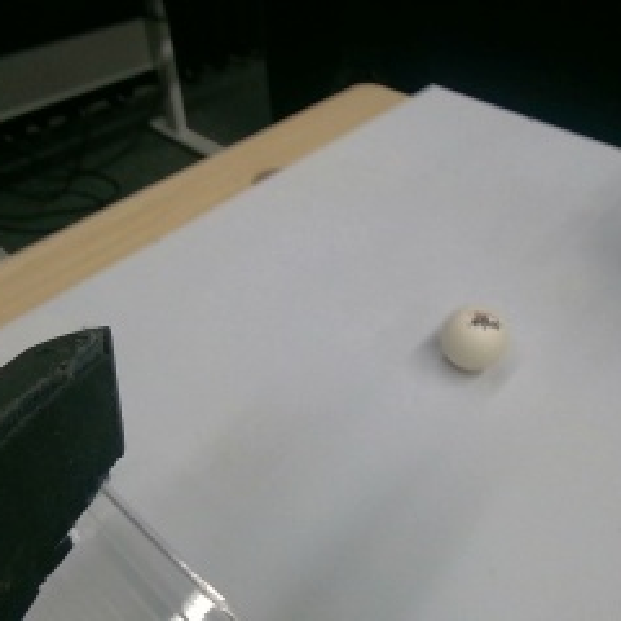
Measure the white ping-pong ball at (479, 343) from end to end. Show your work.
Physical size ≈ 3.7 cm
Edges: (452, 316), (496, 360)
Apparent size = sqrt((496 - 452)^2 + (360 - 316)^2) = 62 px
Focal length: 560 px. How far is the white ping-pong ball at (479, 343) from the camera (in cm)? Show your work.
Distance = focal length * physical size / apparent size = 560 * 3.7 / 62 = 33.4 cm
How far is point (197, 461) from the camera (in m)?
0.311
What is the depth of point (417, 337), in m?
0.381
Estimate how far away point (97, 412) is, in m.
0.077
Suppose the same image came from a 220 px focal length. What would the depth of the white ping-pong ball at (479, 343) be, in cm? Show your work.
Distance = focal length * physical size / apparent size = 220 * 3.7 / 62 = 13.1 cm
